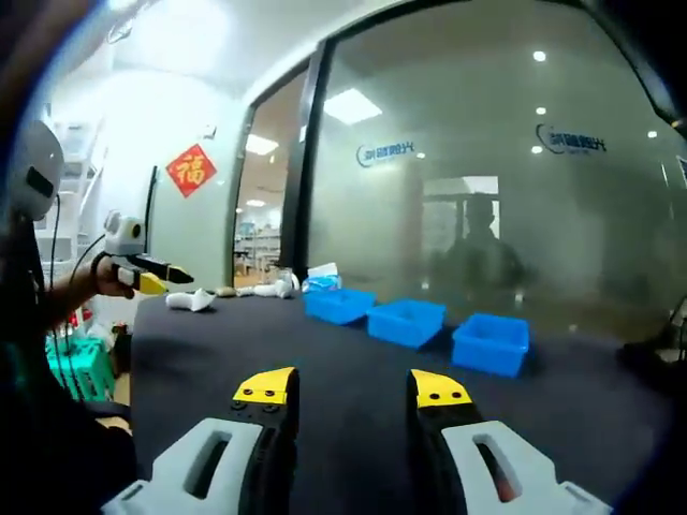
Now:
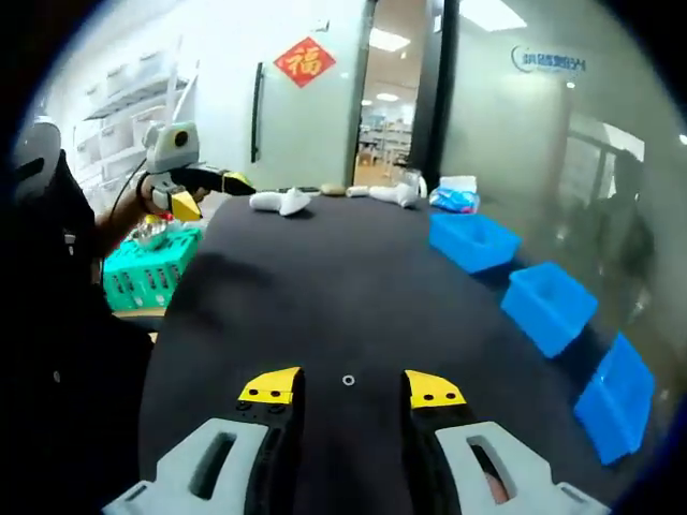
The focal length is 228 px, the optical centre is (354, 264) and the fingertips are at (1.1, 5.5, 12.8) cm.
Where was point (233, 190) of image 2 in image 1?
[176, 279]
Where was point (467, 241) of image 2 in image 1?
[333, 303]
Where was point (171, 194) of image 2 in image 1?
[138, 273]
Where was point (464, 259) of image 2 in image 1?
[335, 316]
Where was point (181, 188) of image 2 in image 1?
[144, 270]
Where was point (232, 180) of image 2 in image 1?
[175, 271]
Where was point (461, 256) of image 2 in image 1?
[332, 315]
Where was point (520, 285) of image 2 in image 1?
[376, 314]
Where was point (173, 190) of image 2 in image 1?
[138, 270]
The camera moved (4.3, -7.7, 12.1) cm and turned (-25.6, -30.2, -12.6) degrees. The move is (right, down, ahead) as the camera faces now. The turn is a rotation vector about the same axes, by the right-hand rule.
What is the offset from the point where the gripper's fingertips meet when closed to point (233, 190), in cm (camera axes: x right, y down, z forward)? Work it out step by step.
Match in image 1: (176, 279)
Lens distortion: too large to triangulate
Depth by eye ≈ 24.6 cm
Right of the camera ≈ -15.2 cm
Down from the camera ≈ -9.4 cm
From the fingertips = (right, down, depth) - fingertips = (-15.2, -9.4, 24.6) - (1.1, 5.5, 12.8) = (-16.3, -14.9, 11.8) cm
Between the fingers? no
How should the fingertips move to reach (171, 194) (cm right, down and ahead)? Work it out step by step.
Match in image 1: (138, 273)
Lens distortion: too large to triangulate
Depth by eye ≈ 17.0 cm
Right of the camera ≈ -18.9 cm
Down from the camera ≈ -7.3 cm
From the fingertips = (right, down, depth) - fingertips = (-18.9, -7.3, 17.0) - (1.1, 5.5, 12.8) = (-20.0, -12.8, 4.2) cm
Between the fingers? no
